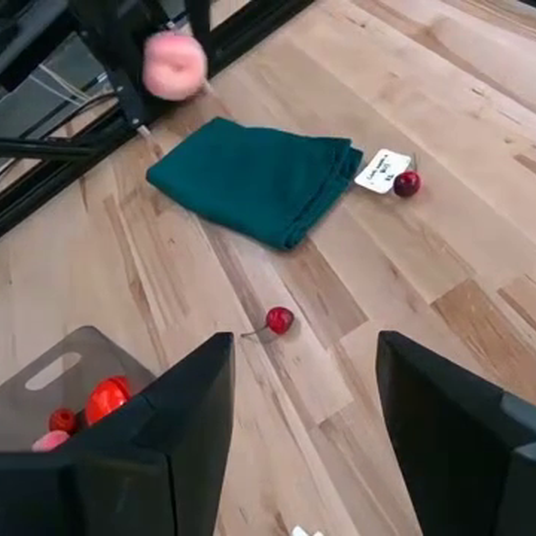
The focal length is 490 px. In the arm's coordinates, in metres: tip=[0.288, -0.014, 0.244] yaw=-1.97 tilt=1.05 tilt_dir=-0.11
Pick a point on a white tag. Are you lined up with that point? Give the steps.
White tag: at (387, 164)
Spot straight below the gripper: (469, 516)
Offset right in the image ~ -0.002 m
Offset up in the image ~ 0.302 m
Image right, in the arm's axes = (cos(yaw), sin(yaw)) = (cos(-1.97), sin(-1.97)) = (-0.389, -0.921)
Image up, in the arm's axes = (-sin(yaw), cos(yaw)) = (0.921, -0.389)
Move = offset right * image right + offset up * image up = -0.002 * (-0.389, -0.921) + 0.302 * (0.921, -0.389) = (0.279, -0.116) m
Goal = tip + move = (0.288, -0.014) + (0.279, -0.116) = (0.567, -0.130) m
Distance to move = sqrt(0.279**2 + (-0.116)**2) = 0.302 m
Lined up (within 0.02 m)? 0.302 >= 0.02, so no
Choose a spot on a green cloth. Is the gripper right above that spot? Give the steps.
Green cloth: at (255, 177)
Spot straight below the gripper: (469, 516)
Offset right in the image ~ -0.140 m
Offset up in the image ~ 0.336 m
Image right, in the arm's axes = (cos(yaw), sin(yaw)) = (cos(-1.97), sin(-1.97)) = (-0.389, -0.921)
Image up, in the arm's axes = (-sin(yaw), cos(yaw)) = (0.921, -0.389)
Move = offset right * image right + offset up * image up = -0.140 * (-0.389, -0.921) + 0.336 * (0.921, -0.389) = (0.364, -0.002) m
Goal = tip + move = (0.288, -0.014) + (0.364, -0.002) = (0.652, -0.016) m
Distance to move = sqrt(0.364**2 + (-0.002)**2) = 0.364 m
Lined up (within 0.02 m)? 0.364 >= 0.02, so no
